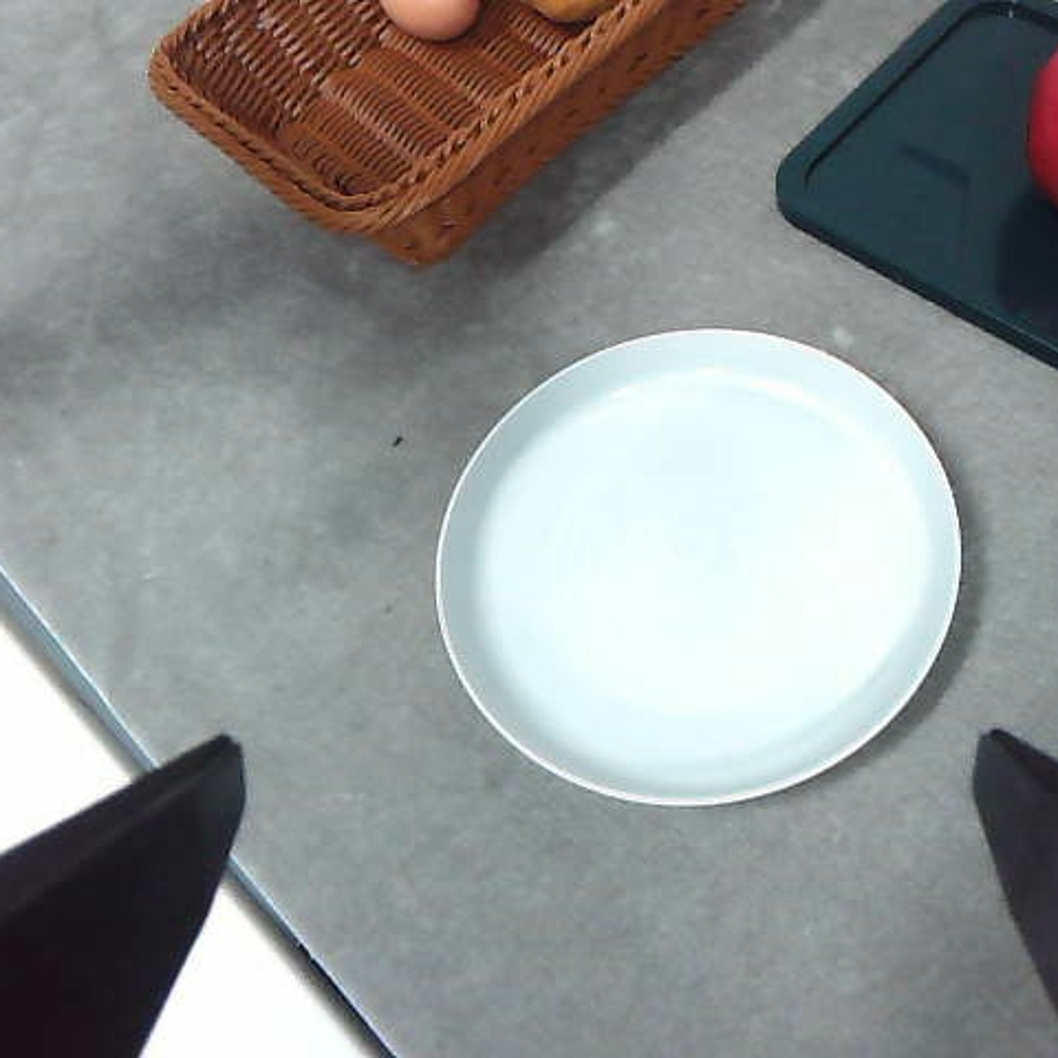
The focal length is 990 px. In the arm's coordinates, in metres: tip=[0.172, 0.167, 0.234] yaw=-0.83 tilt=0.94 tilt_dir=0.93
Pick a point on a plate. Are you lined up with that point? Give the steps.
Plate: pixel (699, 563)
Spot straight below the gripper: (773, 987)
Gap right in the picture ≈ -0.015 m
Gap up in the picture ≈ 0.140 m
Picture right, in the arm's axes = (cos(yaw), sin(yaw)) = (cos(-0.83), sin(-0.83)) = (0.675, -0.738)
Picture up, in the arm's axes = (-sin(yaw), cos(yaw)) = (0.738, 0.675)
Move = gap right · picture right + gap up · picture up = -0.015 · (0.675, -0.738) + 0.140 · (0.738, 0.675) = (0.093, 0.106) m
Goal = tip + move = (0.172, 0.167) + (0.093, 0.106) = (0.265, 0.273) m
Length of the move = √(0.093² + 0.106²) = 0.141 m
Lined up (within 0.02 m)? 0.141 ≥ 0.02, so no
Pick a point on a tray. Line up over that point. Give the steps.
Tray: pixel (944, 199)
Spot straight below the gripper: (773, 987)
Gap right in the picture ≈ 0.094 m
Gap up in the picture ≈ 0.296 m
Picture right, in the arm's axes = (cos(yaw), sin(yaw)) = (cos(-0.83), sin(-0.83)) = (0.675, -0.738)
Picture up, in the arm's axes = (-sin(yaw), cos(yaw)) = (0.738, 0.675)
Move = gap right · picture right + gap up · picture up = 0.094 · (0.675, -0.738) + 0.296 · (0.738, 0.675) = (0.282, 0.130) m
Goal = tip + move = (0.172, 0.167) + (0.282, 0.130) = (0.454, 0.297) m
Length of the move = √(0.282² + 0.130²) = 0.311 m
Already lined up (within 0.02 m)? 0.311 ≥ 0.02, so no
